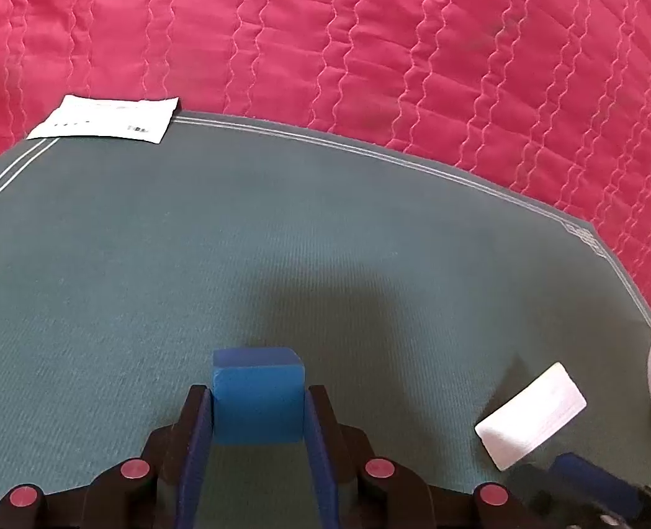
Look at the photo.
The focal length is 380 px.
does the camera sit more than 610 mm from the spot at (x=486, y=160)
No.
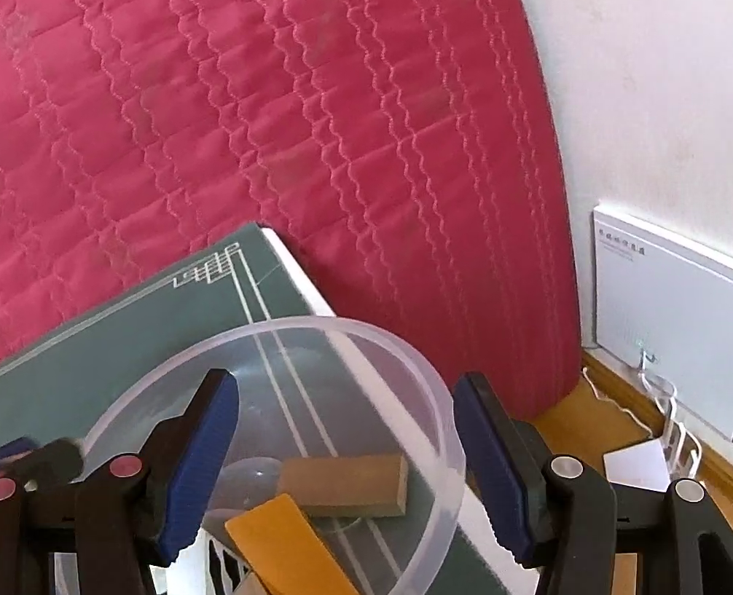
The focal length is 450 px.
does the camera sit more than 38 mm from the spot at (x=162, y=460)
Yes.
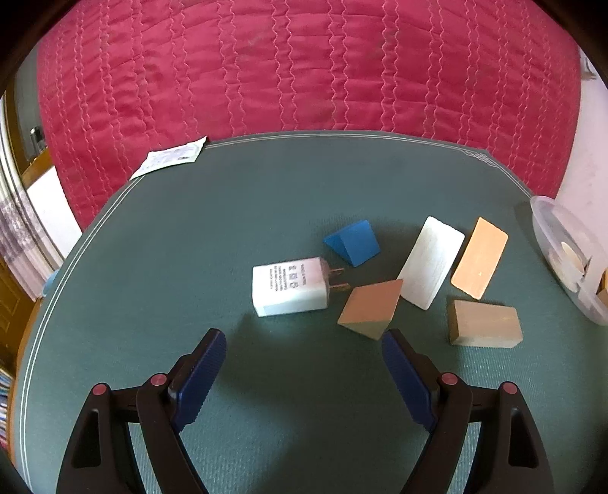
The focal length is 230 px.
does the camera sit more than 200 mm from the spot at (x=237, y=151)
Yes.
